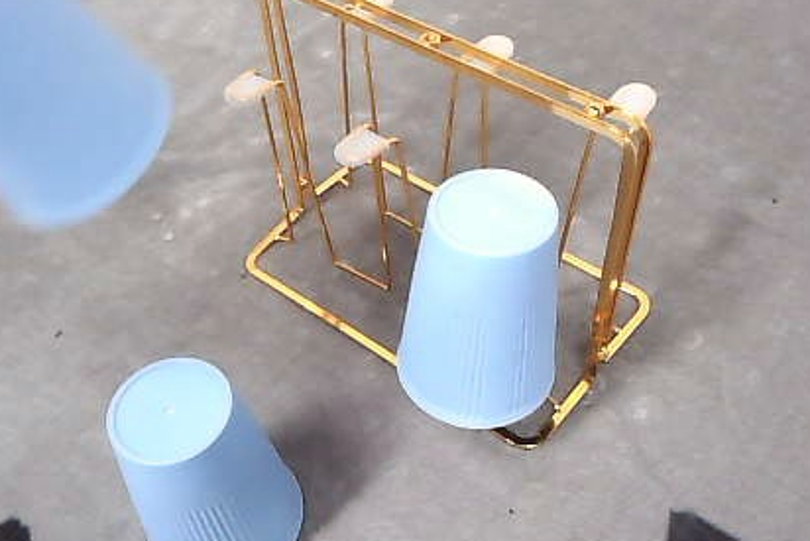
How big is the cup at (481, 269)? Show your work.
Physical span ~ 12.3 cm
Edges: (472, 428), (487, 170)
Apparent span = sqrt((487 - 472)**2 + (428 - 170)**2) = 258 px
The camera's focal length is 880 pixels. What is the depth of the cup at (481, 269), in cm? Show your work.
Depth = focal length * physical span / apparent span = 880 * 12.3 / 258 = 42.0 cm
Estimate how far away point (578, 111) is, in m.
0.377
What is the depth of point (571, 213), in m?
0.520
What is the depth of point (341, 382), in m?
0.515
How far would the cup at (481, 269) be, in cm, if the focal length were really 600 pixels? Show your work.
Depth = focal length * physical span / apparent span = 600 * 12.3 / 258 = 28.6 cm
